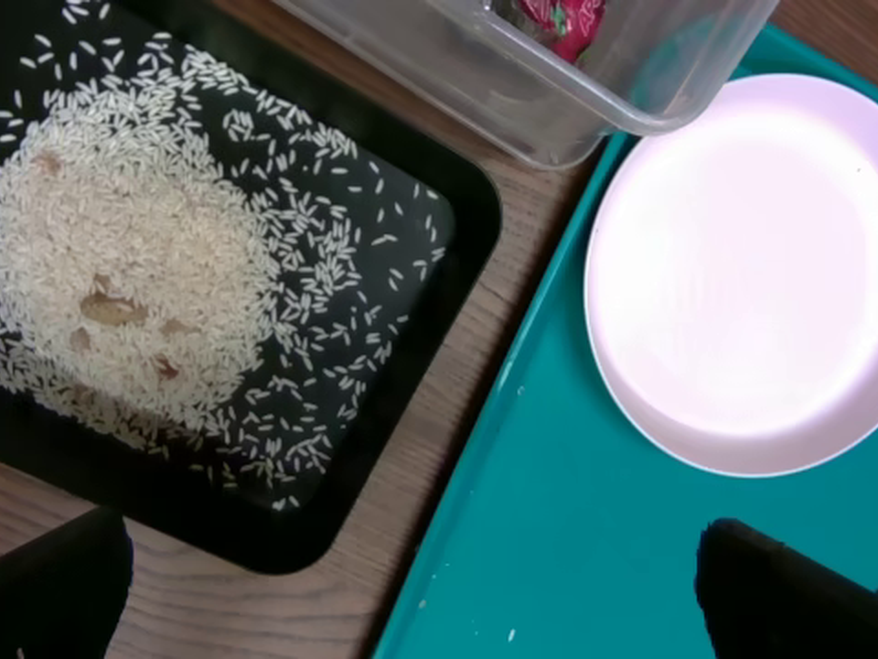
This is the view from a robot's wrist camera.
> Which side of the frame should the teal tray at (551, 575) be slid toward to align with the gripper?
left
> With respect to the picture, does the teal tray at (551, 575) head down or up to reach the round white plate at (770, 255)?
up
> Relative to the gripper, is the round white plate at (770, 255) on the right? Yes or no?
yes
